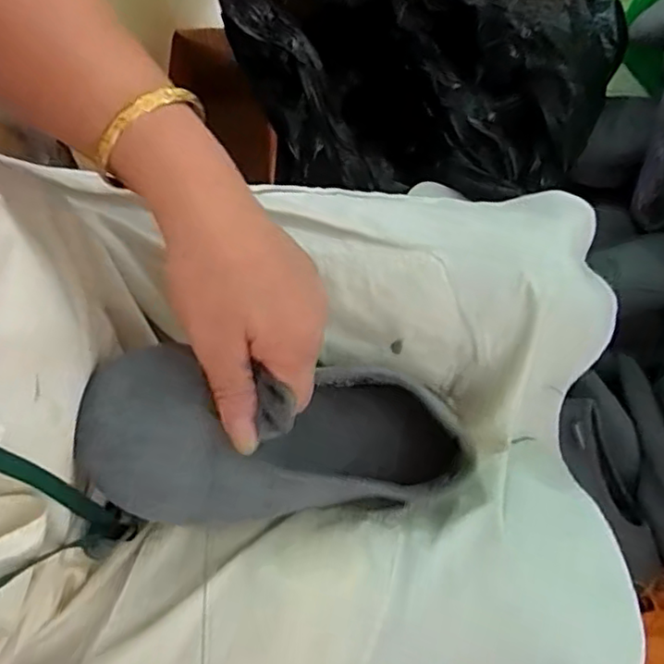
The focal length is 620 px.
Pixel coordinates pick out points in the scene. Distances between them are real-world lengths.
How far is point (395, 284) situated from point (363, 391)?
0.076m

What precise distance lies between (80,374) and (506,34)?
1.924 ft

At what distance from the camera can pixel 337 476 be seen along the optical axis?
0.349m

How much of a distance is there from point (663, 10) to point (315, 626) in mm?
748

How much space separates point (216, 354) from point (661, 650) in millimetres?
529

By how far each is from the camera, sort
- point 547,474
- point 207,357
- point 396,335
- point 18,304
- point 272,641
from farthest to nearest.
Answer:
point 547,474, point 396,335, point 272,641, point 207,357, point 18,304

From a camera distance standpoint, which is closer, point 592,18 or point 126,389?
point 126,389

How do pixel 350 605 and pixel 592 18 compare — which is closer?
pixel 350 605

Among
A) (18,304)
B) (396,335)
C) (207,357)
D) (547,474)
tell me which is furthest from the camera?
(547,474)

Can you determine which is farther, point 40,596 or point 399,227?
point 399,227

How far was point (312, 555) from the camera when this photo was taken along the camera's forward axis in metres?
0.355

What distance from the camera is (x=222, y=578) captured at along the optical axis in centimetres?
34.9

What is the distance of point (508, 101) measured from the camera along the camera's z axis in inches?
26.27

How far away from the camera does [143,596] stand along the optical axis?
351 mm

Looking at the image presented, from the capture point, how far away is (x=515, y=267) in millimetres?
377

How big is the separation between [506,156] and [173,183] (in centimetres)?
46.4

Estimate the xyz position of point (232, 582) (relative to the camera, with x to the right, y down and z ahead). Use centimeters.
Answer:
(-5.6, 14.0, 34.9)

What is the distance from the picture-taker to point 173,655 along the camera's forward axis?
0.337 metres

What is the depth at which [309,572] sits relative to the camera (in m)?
0.351

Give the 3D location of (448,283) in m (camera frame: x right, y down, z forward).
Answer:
(0.071, -0.030, 0.380)

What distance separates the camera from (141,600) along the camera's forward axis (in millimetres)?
351

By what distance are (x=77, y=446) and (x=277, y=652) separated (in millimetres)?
158

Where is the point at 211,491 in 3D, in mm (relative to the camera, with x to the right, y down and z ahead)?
(-62, 82, 320)
